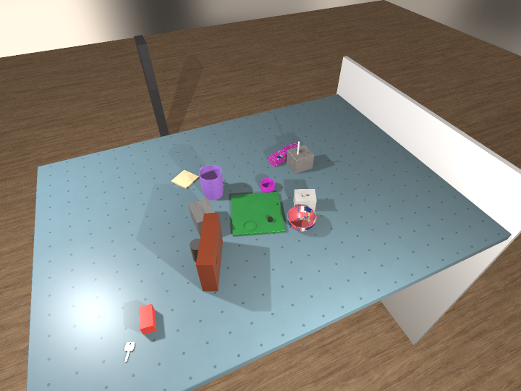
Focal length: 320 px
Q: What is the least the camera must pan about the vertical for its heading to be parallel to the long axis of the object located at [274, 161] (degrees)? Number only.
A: 48
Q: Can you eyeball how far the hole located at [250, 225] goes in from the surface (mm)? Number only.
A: 4
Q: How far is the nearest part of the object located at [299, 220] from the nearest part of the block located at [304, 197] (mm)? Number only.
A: 12
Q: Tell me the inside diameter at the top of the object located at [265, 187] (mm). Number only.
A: 46
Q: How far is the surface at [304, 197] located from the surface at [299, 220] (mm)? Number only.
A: 76
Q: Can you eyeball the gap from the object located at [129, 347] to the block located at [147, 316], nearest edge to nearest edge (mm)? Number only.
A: 25
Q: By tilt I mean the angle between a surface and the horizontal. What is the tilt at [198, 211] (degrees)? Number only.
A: 0
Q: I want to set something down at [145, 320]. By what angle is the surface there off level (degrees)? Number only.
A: 0
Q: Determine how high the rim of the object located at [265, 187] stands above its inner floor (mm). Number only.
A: 21
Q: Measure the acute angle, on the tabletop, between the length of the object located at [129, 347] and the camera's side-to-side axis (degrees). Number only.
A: 89
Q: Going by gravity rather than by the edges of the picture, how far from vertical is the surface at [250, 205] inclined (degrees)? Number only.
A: 90
